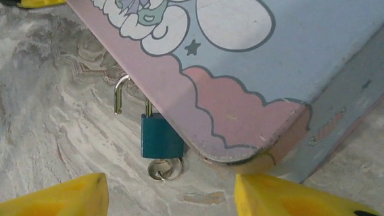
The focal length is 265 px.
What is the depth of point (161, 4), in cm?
10.4
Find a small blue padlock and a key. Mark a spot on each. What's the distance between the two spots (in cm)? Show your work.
Small blue padlock: pixel (161, 137), depth: about 14.2 cm
Key: pixel (164, 170), depth: about 16.0 cm
Offset in the image plane: about 2.4 cm
Depth offset = 16.0 - 14.2 = 1.8 cm
Distance = sqrt(offset in the image plane^2 + depth offset^2) = sqrt(2.4^2 + 1.8^2) = 3.0 cm
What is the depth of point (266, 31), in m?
0.075
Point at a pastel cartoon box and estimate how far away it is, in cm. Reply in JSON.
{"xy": [242, 10], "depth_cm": 8.2}
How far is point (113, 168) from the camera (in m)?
0.183
